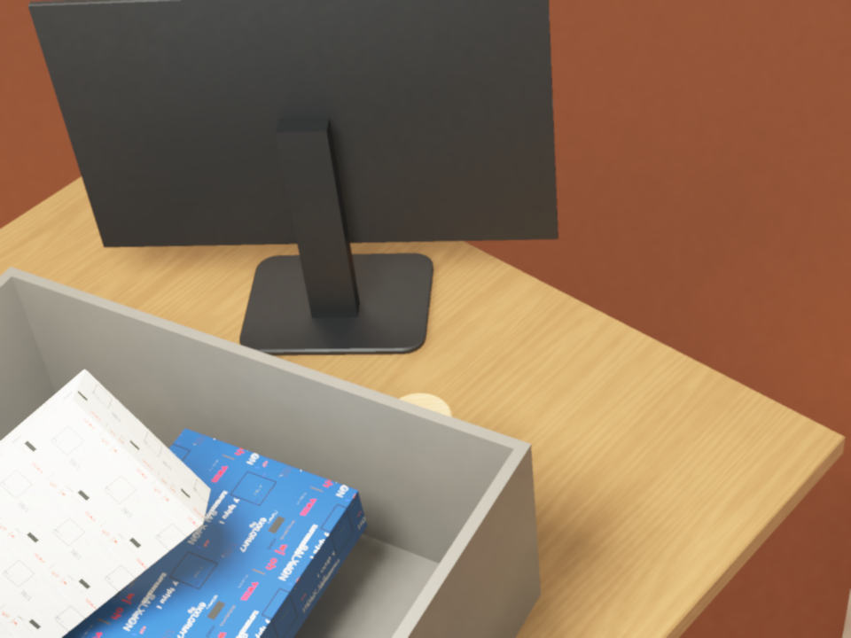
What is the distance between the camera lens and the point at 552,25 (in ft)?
11.615

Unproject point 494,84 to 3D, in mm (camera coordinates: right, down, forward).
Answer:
(71, -243, 1558)

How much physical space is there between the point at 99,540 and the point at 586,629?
471mm

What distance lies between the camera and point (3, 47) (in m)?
3.692

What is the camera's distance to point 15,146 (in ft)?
11.094

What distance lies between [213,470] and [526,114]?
0.494 meters

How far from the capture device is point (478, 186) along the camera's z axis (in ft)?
5.422

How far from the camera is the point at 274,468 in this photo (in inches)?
56.71

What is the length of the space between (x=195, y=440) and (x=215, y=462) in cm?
3.7

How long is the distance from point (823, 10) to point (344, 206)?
2.142m

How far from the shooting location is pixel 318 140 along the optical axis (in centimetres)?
159.3

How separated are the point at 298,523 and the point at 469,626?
19.2cm

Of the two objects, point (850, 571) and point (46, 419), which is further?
point (850, 571)

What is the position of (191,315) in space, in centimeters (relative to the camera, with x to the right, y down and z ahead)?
(-28.2, -0.5, 181.3)

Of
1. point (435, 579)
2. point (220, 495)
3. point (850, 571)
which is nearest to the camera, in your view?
point (435, 579)

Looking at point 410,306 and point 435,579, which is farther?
point 410,306

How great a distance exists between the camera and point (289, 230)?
5.639ft

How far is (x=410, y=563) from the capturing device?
1.509 metres

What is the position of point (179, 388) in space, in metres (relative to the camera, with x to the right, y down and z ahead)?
(-0.250, 0.071, 1.533)

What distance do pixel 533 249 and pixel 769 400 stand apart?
136.8 centimetres

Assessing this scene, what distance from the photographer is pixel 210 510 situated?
1414 millimetres

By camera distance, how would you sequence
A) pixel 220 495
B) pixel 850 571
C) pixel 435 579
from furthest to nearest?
1. pixel 850 571
2. pixel 220 495
3. pixel 435 579

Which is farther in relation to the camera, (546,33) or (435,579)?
(546,33)
